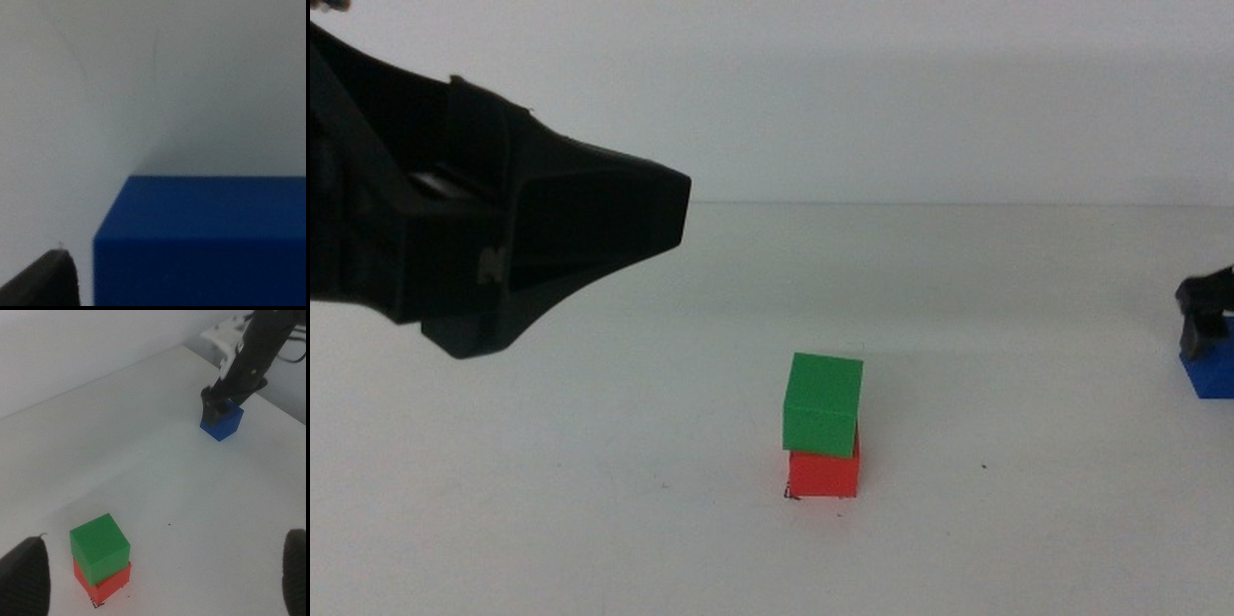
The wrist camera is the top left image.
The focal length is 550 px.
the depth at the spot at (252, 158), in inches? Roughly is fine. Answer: 6 in
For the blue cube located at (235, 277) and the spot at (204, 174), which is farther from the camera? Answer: the spot at (204, 174)
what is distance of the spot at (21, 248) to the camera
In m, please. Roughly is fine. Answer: 0.16 m
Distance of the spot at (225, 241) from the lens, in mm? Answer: 95 mm
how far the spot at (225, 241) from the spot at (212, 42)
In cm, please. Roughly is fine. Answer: 7 cm
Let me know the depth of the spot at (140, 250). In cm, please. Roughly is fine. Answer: 10 cm
